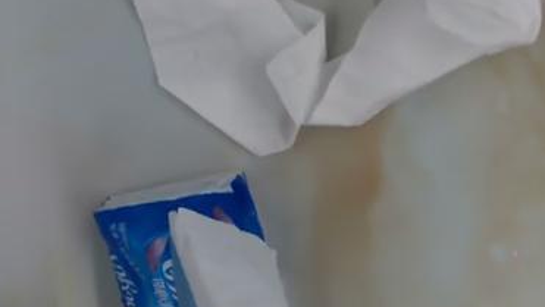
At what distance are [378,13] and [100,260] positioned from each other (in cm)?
24.5

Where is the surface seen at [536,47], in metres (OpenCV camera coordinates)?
(0.171, -0.068, 0.441)

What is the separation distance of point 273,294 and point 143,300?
96 millimetres

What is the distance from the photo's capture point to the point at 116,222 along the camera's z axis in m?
0.402

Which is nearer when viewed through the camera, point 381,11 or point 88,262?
point 381,11

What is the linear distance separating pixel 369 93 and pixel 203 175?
0.122 m

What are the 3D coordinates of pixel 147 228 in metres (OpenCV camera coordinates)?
(-0.076, 0.045, 0.397)

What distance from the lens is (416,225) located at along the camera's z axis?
0.450 m

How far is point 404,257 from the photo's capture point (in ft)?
1.484

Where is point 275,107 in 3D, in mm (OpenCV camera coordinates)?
(2, -30, 437)

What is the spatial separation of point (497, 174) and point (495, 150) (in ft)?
0.052

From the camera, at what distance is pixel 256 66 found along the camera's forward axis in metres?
0.433

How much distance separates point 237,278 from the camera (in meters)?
0.369

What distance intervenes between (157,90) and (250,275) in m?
0.145

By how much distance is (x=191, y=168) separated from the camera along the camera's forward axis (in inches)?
17.54

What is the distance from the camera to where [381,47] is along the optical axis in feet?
1.371

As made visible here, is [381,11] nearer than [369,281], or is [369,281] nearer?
[381,11]

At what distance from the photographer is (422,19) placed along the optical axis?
411 mm

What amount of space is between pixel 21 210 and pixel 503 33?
13.15 inches

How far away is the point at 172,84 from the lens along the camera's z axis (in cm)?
43.9

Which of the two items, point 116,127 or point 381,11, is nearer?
point 381,11
